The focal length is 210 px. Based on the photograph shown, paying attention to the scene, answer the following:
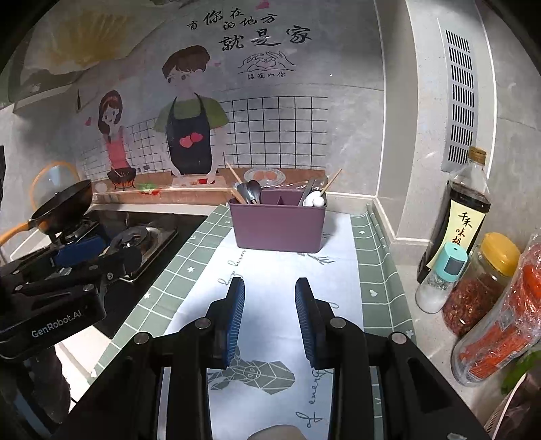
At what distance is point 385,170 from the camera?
0.438 meters

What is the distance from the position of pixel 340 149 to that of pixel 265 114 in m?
0.209

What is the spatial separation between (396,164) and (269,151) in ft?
1.041

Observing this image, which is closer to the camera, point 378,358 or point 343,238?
point 378,358

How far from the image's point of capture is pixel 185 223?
54.7 centimetres

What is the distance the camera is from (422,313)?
264 millimetres

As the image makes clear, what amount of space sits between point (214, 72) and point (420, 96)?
486 millimetres

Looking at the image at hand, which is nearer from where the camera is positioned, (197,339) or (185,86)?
(197,339)

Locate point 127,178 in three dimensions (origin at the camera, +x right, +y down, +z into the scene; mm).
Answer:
(-578, -210, 684)

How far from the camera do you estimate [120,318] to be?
0.916 feet

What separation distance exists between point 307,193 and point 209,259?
0.247 metres

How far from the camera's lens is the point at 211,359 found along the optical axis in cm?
6.6

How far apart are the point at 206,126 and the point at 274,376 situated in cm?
59.3

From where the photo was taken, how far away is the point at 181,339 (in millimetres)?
69

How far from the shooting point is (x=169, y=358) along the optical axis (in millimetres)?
64

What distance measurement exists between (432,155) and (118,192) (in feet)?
3.449

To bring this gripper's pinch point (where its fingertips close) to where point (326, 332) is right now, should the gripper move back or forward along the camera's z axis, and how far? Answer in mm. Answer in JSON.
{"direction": "back", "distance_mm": 55}

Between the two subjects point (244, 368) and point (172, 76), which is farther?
point (172, 76)

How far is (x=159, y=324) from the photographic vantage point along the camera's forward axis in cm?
28.3

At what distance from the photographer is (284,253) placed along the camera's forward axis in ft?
1.398

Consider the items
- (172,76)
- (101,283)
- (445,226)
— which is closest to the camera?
(101,283)

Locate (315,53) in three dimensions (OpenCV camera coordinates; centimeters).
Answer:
(10.9, -41.8, 35.2)

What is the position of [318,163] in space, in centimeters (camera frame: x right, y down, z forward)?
(12.4, -17.2, 51.0)

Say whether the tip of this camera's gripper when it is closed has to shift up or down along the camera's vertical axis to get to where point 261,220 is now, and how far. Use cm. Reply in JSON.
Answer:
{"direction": "up", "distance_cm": 5.6}

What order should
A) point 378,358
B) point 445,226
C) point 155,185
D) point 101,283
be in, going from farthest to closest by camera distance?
1. point 155,185
2. point 445,226
3. point 101,283
4. point 378,358

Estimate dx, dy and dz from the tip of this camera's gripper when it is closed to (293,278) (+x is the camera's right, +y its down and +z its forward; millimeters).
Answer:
(42, 50, 238)

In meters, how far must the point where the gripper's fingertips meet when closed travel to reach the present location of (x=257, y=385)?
0.176
